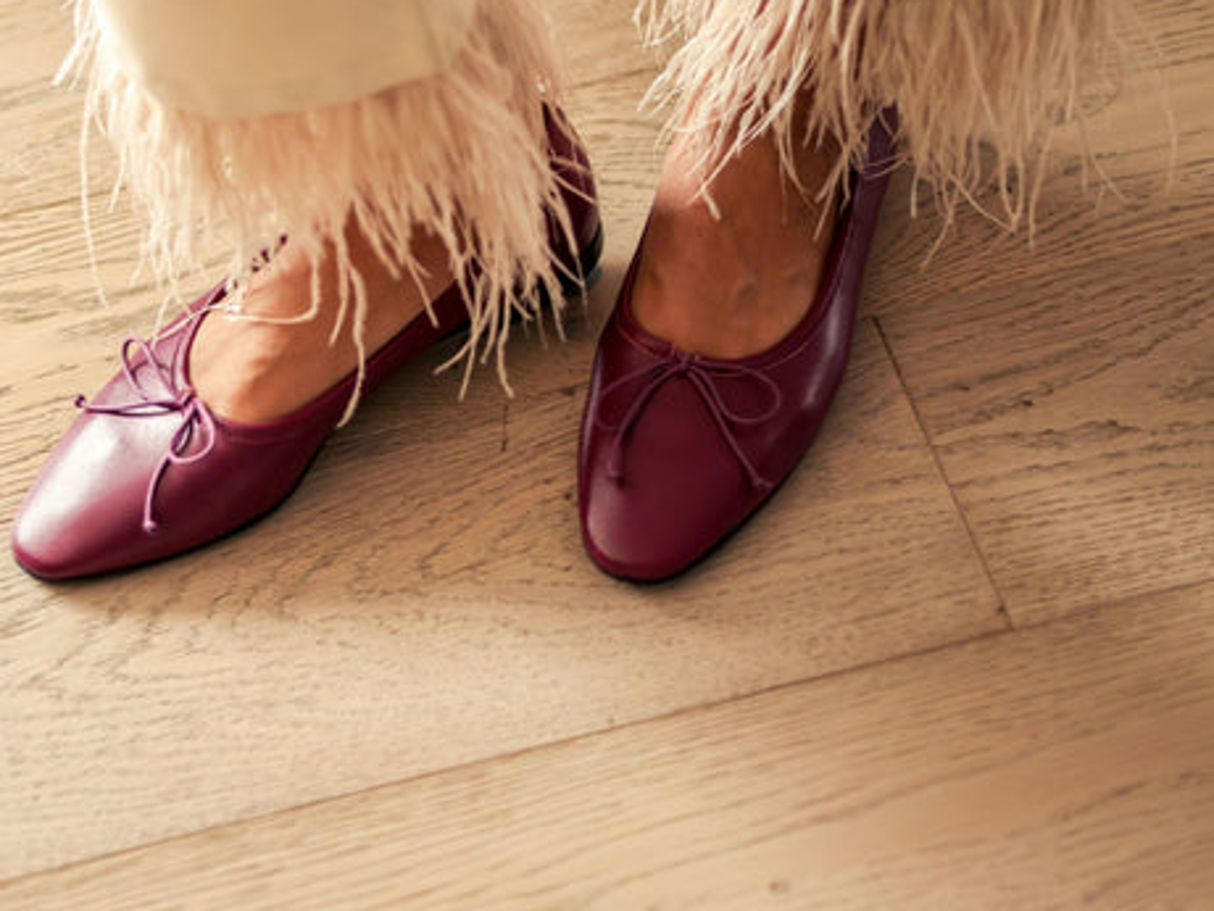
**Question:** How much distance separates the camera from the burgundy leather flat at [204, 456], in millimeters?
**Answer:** That's 758 mm.

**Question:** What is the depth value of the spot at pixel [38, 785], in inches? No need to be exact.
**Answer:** Around 29 in.

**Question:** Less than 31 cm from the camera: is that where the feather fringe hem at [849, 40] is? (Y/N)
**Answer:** N

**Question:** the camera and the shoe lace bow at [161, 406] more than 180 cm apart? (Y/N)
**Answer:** N

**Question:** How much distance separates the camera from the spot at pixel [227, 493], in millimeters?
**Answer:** It's roughly 763 mm from the lens.

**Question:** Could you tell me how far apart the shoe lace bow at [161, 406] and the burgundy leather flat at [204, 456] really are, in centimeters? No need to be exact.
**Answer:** ~3 cm

